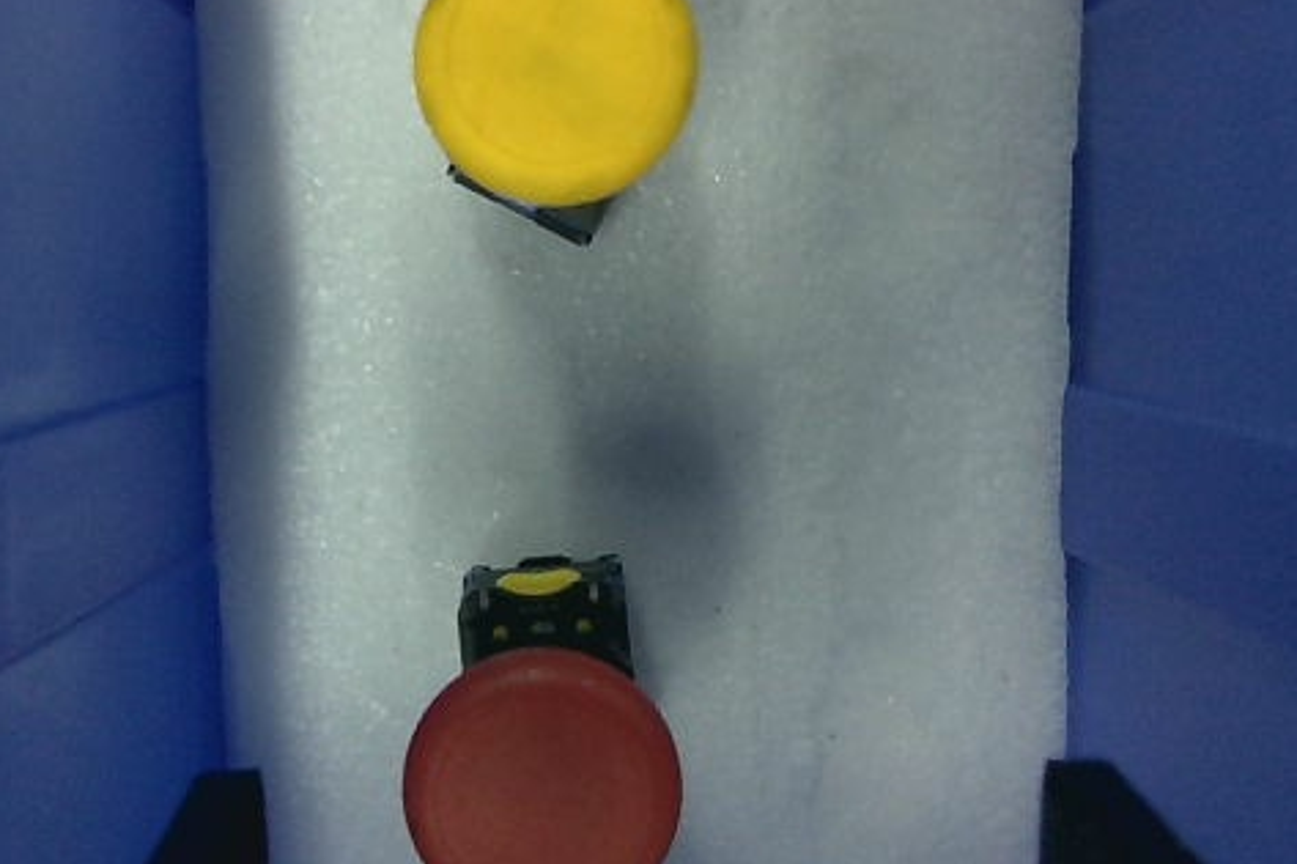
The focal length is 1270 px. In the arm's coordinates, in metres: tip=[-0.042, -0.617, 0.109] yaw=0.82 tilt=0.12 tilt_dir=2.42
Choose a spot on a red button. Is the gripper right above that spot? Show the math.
Red button: at (544, 788)
Going straight down, the gripper lands at: (637, 766)
Offset right in the image ≈ -0.012 m
Offset up in the image ≈ -0.003 m
Image right, in the arm's axes = (cos(yaw), sin(yaw)) = (cos(0.82), sin(0.82)) = (0.682, 0.731)
Image up, in the arm's axes = (-sin(yaw), cos(yaw)) = (-0.731, 0.682)
Move = offset right × image right + offset up × image up = -0.012 × (0.682, 0.731) + (-0.003) × (-0.731, 0.682) = (-0.006, -0.011) m
Goal = tip + move = (-0.042, -0.617) + (-0.006, -0.011) = (-0.048, -0.628) m
Distance to move = √((-0.006)² + (-0.011)²) = 0.013 m
Lined up (within 0.02 m)? 0.013 < 0.02, so yes
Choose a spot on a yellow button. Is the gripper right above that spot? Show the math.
Yellow button: at (558, 53)
Going straight down, the gripper lands at: (637, 766)
Offset right in the image ≈ -0.008 m
Offset up in the image ≈ 0.097 m
Image right, in the arm's axes = (cos(yaw), sin(yaw)) = (cos(0.82), sin(0.82)) = (0.682, 0.731)
Image up, in the arm's axes = (-sin(yaw), cos(yaw)) = (-0.731, 0.682)
Move = offset right × image right + offset up × image up = -0.008 × (0.682, 0.731) + 0.097 × (-0.731, 0.682) = (-0.076, 0.060) m
Goal = tip + move = (-0.042, -0.617) + (-0.076, 0.060) = (-0.118, -0.557) m
Distance to move = √((-0.076)² + 0.060²) = 0.097 m
Lined up (within 0.02 m)? 0.097 ≥ 0.02, so no
